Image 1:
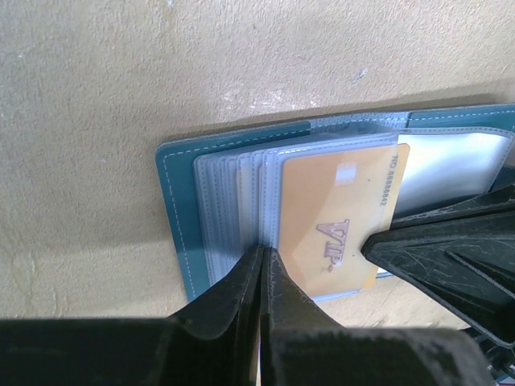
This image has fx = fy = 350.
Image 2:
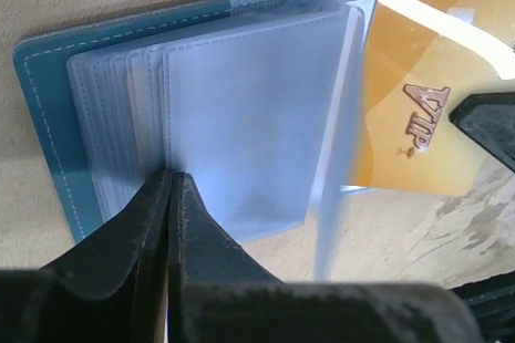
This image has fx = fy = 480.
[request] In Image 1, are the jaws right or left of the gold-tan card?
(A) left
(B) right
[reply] A
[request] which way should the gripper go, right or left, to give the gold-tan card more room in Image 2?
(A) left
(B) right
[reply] A
